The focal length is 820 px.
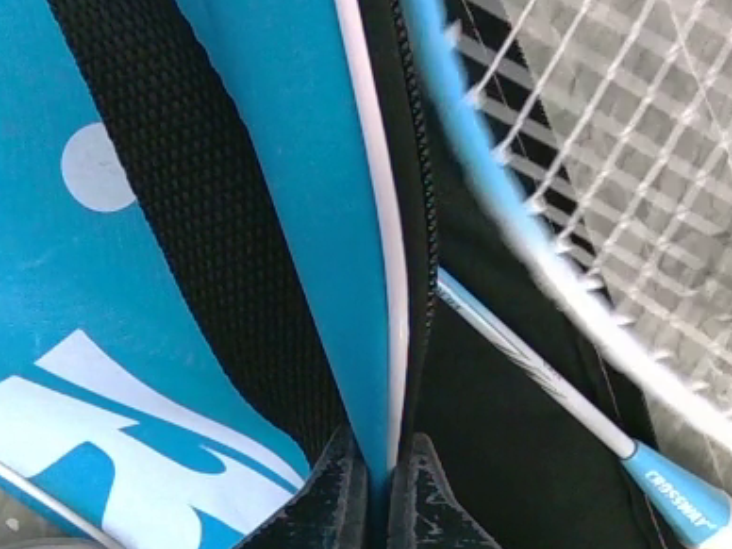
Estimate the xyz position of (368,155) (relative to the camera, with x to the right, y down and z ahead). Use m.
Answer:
(0.001, -0.017, 0.119)

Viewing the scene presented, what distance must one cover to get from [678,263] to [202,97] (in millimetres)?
171

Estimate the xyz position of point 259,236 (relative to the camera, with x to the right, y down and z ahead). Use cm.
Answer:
(-3.0, -1.0, 24.2)

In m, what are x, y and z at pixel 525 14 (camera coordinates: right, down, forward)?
(0.050, -0.080, 0.256)

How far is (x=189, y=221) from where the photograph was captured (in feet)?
0.802

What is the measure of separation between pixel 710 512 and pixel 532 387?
0.077 metres

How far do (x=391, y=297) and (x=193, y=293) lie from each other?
142mm

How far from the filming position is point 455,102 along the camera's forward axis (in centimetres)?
25.6

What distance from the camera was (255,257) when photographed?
244 millimetres

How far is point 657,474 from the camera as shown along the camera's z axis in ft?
0.866

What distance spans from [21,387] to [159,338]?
0.042 metres

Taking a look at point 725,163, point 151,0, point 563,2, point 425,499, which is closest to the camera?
point 425,499

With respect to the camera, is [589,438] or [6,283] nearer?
[6,283]

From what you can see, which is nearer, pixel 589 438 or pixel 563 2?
pixel 563 2

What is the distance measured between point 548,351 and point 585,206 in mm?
52

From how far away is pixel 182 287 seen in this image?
9.85 inches

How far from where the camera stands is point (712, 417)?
299 mm

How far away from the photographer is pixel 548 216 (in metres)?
0.272

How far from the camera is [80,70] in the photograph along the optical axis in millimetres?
235

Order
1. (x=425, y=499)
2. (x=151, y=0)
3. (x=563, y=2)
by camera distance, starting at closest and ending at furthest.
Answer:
(x=425, y=499), (x=151, y=0), (x=563, y=2)

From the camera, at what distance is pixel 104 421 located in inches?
9.92

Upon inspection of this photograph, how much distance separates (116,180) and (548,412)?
0.163 meters
